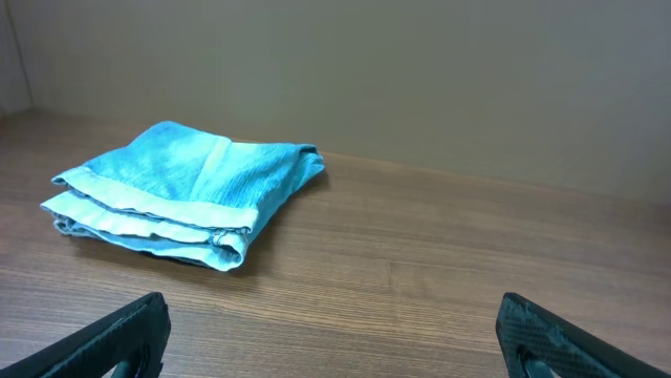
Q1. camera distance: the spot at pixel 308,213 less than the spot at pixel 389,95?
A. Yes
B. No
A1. A

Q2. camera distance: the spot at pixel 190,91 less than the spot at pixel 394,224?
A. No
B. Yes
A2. A

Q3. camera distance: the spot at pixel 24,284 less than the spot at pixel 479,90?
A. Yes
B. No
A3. A

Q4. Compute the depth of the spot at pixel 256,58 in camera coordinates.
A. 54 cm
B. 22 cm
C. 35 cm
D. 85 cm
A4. A

